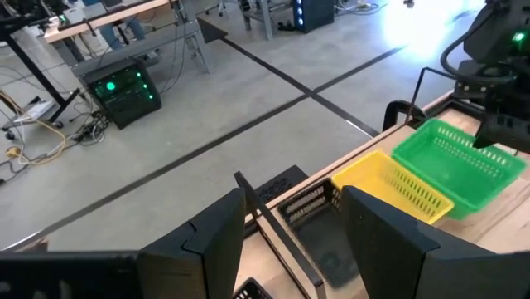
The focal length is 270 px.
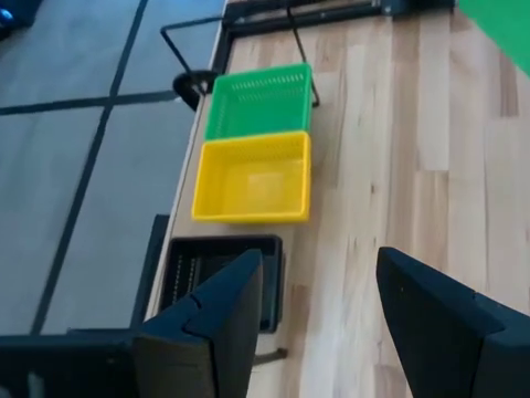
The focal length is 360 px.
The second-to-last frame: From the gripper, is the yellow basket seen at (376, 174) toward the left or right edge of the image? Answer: right
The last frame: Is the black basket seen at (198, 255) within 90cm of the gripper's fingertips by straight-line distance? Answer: yes
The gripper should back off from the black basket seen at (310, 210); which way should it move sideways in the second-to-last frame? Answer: left
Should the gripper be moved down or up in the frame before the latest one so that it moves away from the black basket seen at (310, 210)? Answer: up
